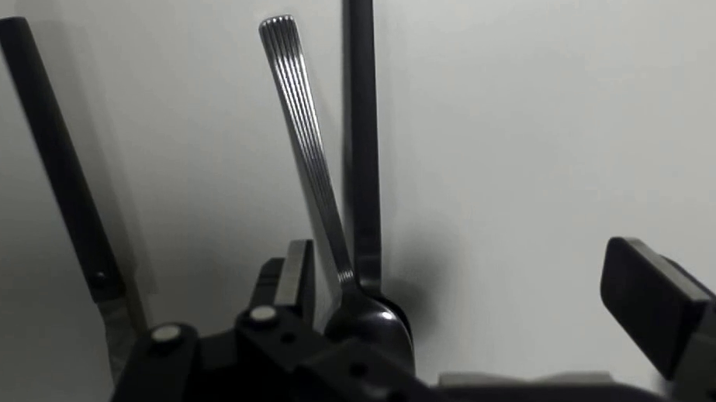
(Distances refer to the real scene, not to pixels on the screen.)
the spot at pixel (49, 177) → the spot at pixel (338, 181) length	4.4 in.
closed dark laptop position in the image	Not found.
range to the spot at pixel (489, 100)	9.5 in.
